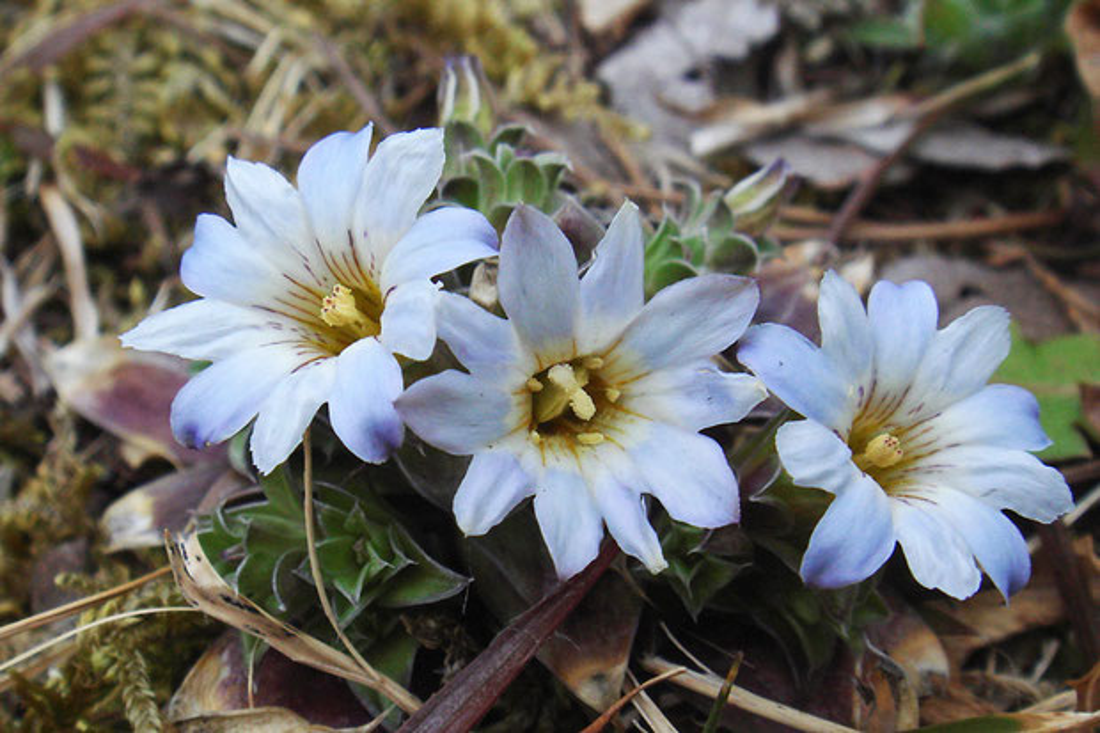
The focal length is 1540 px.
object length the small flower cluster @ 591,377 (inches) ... 2.1
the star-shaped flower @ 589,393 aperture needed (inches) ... 0.8
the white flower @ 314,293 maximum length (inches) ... 0.9
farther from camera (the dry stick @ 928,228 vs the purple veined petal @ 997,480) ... dry stick
